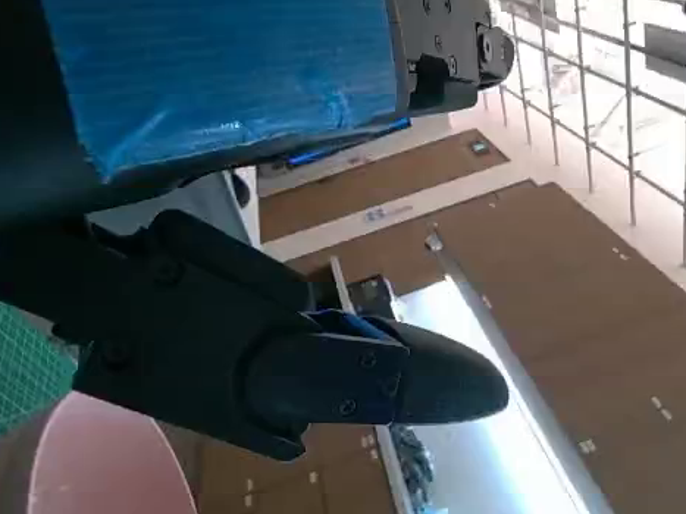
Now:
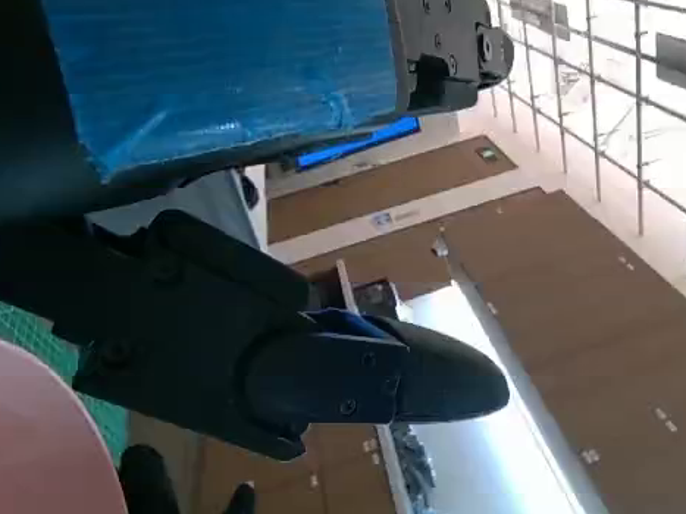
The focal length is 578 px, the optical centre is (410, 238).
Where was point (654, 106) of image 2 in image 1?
[644, 96]
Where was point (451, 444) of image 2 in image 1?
[450, 441]
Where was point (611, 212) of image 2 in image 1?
[603, 203]
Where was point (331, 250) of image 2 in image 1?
[324, 247]
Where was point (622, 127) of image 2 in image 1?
[612, 117]
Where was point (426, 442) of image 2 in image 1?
[424, 438]
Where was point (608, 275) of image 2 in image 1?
[602, 266]
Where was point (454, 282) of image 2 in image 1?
[448, 277]
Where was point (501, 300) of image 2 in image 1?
[496, 294]
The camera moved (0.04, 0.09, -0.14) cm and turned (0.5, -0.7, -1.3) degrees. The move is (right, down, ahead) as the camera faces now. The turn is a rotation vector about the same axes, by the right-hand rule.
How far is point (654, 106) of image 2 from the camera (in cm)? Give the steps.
Same point in image 1: (644, 96)
Lens distortion: small
Without the rotation = (644, 96) rotated by (-0.5, 0.7, 1.3) degrees = (655, 106)
Disparity in x = 655 - 654 = 1 px, too small to triangulate
Estimated depth: about 356.8 cm
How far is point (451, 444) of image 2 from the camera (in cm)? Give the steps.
Same point in image 1: (450, 441)
Lens distortion: small
Without the rotation = (450, 441) rotated by (-0.5, 0.7, 1.3) degrees = (453, 448)
Disparity in y = 448 - 444 = 4 px, too small to triangulate
Estimated depth: about 249.4 cm
